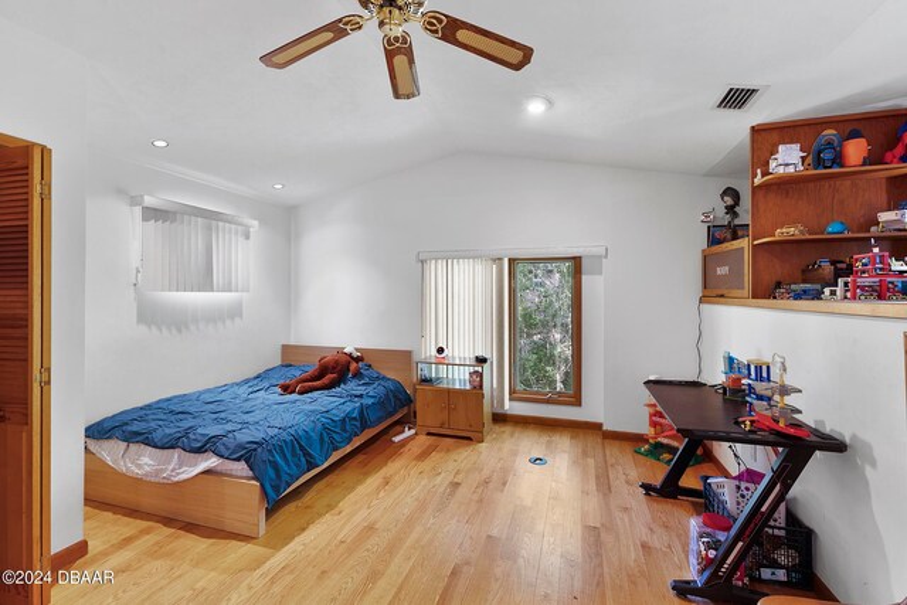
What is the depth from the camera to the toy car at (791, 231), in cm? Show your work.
Edges: (774, 233), (807, 230)
True size across the line of sight ~ 21.2 cm
Apparent size = sqrt((807 - 774)**2 + (233 - 230)**2) = 33 px
Focal length ~ 420 px
Depth = focal length * true size / apparent size = 420 * 21.2 / 33 = 269.8 cm
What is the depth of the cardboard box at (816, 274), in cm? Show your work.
Edges: (801, 274), (834, 274)
True size across the line of sight ~ 21.5 cm
Apparent size = 834 - 801 = 33 px
Depth = focal length * true size / apparent size = 420 * 21.5 / 33 = 273.6 cm
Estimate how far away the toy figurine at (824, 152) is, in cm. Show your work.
Edges: (826, 130), (826, 169)
True size across the line of sight ~ 23.5 cm
Apparent size = 169 - 130 = 39 px
Depth = focal length * true size / apparent size = 420 * 23.5 / 39 = 253.1 cm
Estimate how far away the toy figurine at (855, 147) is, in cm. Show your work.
Edges: (855, 128), (855, 167)
True size across the line of sight ~ 23.3 cm
Apparent size = 167 - 128 = 39 px
Depth = focal length * true size / apparent size = 420 * 23.3 / 39 = 250.9 cm
